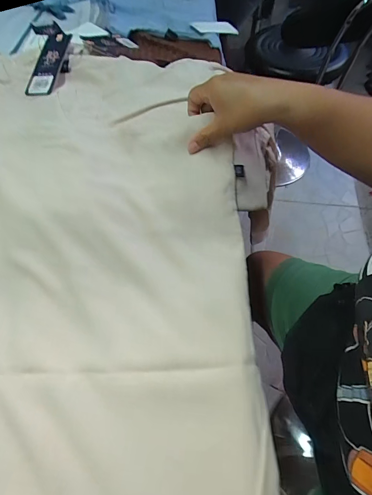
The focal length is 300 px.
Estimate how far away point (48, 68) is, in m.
0.460
